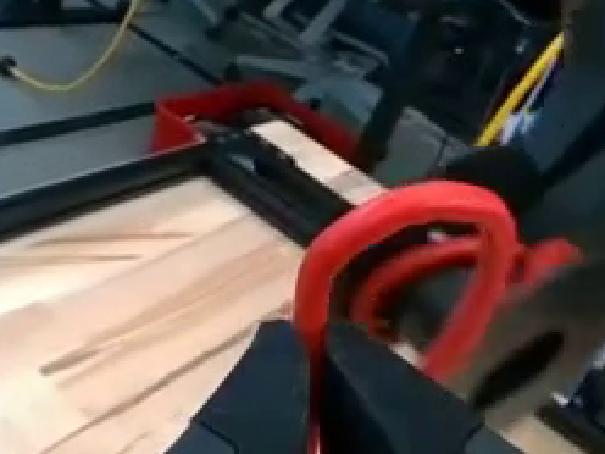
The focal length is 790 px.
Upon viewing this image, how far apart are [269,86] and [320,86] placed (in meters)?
0.33

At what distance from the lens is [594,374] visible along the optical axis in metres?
0.58

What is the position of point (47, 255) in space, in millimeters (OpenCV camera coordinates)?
(-166, 18, 498)

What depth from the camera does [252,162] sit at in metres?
0.69

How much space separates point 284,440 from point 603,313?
154 millimetres

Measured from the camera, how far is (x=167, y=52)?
10.398 feet

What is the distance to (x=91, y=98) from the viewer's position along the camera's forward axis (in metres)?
2.55

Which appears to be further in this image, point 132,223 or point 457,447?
point 132,223

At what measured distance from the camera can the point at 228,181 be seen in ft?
2.18

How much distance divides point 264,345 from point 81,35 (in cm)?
309.0

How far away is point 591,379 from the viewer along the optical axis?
0.58 meters

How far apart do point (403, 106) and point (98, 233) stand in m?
1.86

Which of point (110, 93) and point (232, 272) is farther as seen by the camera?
point (110, 93)

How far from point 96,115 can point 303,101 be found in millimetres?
861

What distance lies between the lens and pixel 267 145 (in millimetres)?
720

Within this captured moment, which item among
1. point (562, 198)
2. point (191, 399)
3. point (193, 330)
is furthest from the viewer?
point (193, 330)

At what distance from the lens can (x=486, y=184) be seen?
19.1cm

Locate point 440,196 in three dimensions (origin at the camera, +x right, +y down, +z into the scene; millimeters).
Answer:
(19, -4, 113)

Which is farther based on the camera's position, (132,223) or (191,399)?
(132,223)

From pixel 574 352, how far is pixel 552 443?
37.7 cm

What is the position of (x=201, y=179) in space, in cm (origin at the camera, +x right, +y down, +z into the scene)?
(-8.7, -4.0, 66.3)

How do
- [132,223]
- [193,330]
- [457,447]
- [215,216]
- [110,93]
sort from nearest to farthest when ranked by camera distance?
[457,447]
[193,330]
[132,223]
[215,216]
[110,93]

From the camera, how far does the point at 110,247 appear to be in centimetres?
53.4
